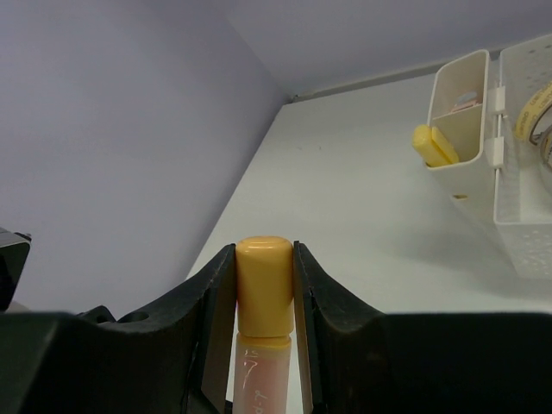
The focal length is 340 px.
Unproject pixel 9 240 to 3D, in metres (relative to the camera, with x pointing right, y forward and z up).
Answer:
(-0.122, 0.153, -0.014)

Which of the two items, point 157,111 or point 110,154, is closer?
point 110,154

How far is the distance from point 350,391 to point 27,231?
585 mm

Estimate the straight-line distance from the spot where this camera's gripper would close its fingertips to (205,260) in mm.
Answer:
507

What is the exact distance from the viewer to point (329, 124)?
625 millimetres

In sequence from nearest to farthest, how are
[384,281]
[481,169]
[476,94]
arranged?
1. [481,169]
2. [476,94]
3. [384,281]

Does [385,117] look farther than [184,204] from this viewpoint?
No

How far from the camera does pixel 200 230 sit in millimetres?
686

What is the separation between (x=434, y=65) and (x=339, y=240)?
0.34m

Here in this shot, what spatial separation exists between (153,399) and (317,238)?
0.44 m

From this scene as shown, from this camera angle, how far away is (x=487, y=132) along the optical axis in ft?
0.86

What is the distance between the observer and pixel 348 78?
0.68 m

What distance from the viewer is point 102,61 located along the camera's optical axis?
53.8 cm

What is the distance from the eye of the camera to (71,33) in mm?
506

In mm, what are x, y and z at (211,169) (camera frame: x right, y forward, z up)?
(-133, 690, 81)

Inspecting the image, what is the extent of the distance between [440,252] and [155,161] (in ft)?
1.59

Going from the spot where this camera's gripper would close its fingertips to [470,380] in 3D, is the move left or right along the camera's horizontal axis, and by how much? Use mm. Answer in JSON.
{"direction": "right", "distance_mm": 22}

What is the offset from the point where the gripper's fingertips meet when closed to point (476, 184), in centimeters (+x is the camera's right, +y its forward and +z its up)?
(16.3, 11.9, 3.9)

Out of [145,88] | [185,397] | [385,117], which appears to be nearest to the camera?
[185,397]

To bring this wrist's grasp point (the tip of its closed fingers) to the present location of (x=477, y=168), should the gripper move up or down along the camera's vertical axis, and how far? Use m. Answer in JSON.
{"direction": "up", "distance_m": 0.050}

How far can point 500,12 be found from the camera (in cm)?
45.5

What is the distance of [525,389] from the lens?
29 millimetres

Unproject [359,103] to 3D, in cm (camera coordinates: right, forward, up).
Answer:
(14.5, 60.3, 18.7)

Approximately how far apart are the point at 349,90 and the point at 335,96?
1.10 inches

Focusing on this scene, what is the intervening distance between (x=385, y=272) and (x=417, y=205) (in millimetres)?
93

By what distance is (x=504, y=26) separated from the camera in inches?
18.37
